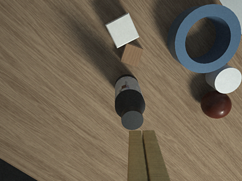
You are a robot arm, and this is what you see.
Q: Distance from the bottle at <129, 102> to the ball at <215, 104>, in cm?
A: 18.2 cm
Q: Find the distance between the spot at <38, 157> and the camera. Measure in cm.
A: 43.4 cm
Q: Does the cube at <122, 30> sit beyond the 10 cm mark from the camera?
A: yes
Q: Distance of the bottle at <129, 102> from the lens, in cm?
A: 26.2 cm
Q: Could you work out the distance between the cylinder at <224, 79> and the block at <131, 54>, in cm?
A: 17.7 cm
Q: please estimate depth for the cylinder at <224, 79>
Measure in cm.
A: 33.1 cm
